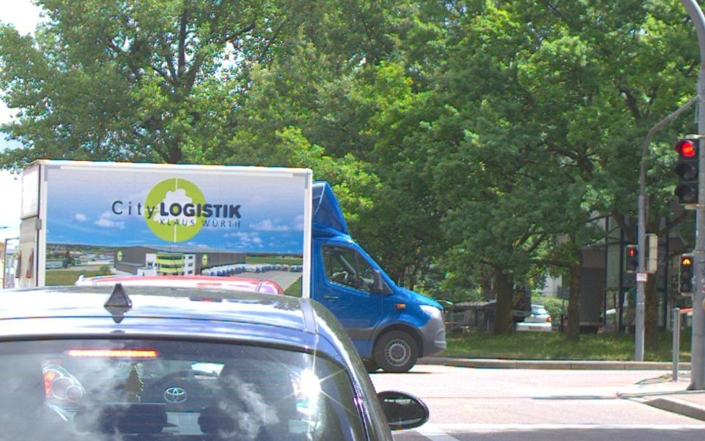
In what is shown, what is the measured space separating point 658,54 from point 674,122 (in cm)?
184

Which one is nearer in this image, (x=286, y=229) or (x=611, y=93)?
(x=286, y=229)

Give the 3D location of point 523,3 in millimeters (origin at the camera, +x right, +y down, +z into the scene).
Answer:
(4229, -5332, 59180)

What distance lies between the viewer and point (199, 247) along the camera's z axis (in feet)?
124

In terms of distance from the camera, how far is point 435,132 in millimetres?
65768

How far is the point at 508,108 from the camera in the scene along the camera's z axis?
5685cm

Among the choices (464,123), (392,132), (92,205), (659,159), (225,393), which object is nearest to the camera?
(225,393)

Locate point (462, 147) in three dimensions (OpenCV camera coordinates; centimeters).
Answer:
(289, -191, 6283)

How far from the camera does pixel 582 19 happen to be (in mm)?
62362

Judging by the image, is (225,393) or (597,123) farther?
(597,123)

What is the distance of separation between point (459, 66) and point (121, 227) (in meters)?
31.1

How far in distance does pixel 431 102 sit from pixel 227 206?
94.0ft

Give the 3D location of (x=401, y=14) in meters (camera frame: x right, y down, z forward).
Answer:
(1.40, -5.92, 69.13)

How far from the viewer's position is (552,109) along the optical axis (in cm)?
6316

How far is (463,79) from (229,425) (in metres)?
59.8

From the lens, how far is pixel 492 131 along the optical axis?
56127 millimetres

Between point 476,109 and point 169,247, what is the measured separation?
27023mm

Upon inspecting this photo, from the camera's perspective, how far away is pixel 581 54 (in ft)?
183

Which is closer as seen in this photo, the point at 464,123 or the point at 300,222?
the point at 300,222

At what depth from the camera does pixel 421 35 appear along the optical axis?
70.2 metres

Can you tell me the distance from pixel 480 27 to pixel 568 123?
32.3 ft

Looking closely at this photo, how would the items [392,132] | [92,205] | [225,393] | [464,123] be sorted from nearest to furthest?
[225,393] < [92,205] < [464,123] < [392,132]

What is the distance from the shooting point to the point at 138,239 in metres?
37.6
